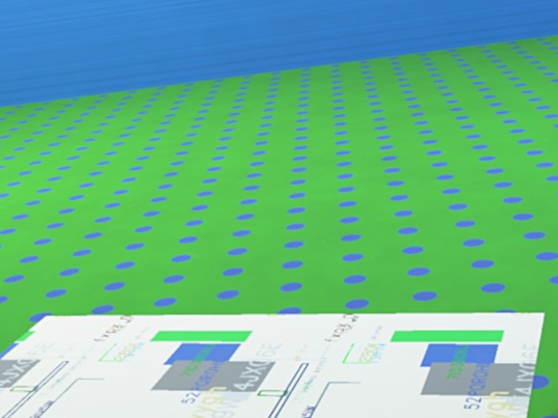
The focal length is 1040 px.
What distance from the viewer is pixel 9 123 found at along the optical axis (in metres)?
1.278

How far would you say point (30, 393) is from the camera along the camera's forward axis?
53.4cm

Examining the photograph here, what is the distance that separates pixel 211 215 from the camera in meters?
0.791

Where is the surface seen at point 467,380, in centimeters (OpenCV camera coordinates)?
(8.8, 8.0, 47.9)

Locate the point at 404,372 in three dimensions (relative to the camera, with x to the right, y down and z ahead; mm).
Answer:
(60, 79, 496)

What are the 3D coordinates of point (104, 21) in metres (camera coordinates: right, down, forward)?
(-0.229, -0.247, 1.369)

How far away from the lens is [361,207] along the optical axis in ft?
2.478

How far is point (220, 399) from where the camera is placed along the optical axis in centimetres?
49.7

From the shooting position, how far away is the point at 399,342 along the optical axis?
0.528 meters

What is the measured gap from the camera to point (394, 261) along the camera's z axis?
2.101 ft

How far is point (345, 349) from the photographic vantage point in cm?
53.0

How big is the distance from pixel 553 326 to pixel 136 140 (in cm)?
64.6

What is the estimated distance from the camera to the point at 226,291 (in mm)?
632
